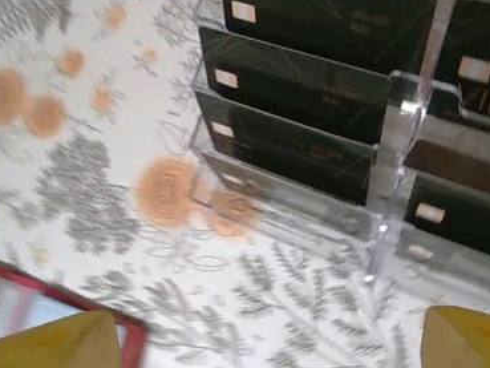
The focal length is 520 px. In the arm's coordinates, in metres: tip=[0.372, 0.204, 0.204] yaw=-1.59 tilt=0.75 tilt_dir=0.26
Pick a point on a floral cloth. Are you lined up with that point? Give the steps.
Floral cloth: pixel (16, 109)
Going straight down, the gripper lands at: (358, 300)
Error right in the picture ≈ -0.220 m
Error up in the picture ≈ 0.126 m
Picture right, in the arm's axes = (cos(yaw), sin(yaw)) = (cos(-1.59), sin(-1.59)) = (-0.019, -1.000)
Picture up, in the arm's axes = (-sin(yaw), cos(yaw)) = (1.000, -0.019)
Move = error right × picture right + error up × picture up = -0.220 × (-0.019, -1.000) + 0.126 × (1.000, -0.019) = (0.130, 0.218) m
New position = tip + move = (0.372, 0.204) + (0.130, 0.218) = (0.502, 0.422) m
Distance to move = √(0.130² + 0.218²) = 0.254 m
Lined up (within 0.02 m)? 0.254 ≥ 0.02, so no
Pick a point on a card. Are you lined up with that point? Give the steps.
Card: pixel (359, 15)
Going straight down, the gripper lands at: (358, 300)
Error right in the picture ≈ 0.017 m
Error up in the picture ≈ 0.106 m
Picture right, in the arm's axes = (cos(yaw), sin(yaw)) = (cos(-1.59), sin(-1.59)) = (-0.019, -1.000)
Picture up, in the arm's axes = (-sin(yaw), cos(yaw)) = (1.000, -0.019)
Move = error right × picture right + error up × picture up = 0.017 × (-0.019, -1.000) + 0.106 × (1.000, -0.019) = (0.106, -0.019) m
New position = tip + move = (0.372, 0.204) + (0.106, -0.019) = (0.478, 0.185) m
Distance to move = √(0.106² + (-0.019)²) = 0.108 m
Lined up (within 0.02 m)? 0.108 ≥ 0.02, so no
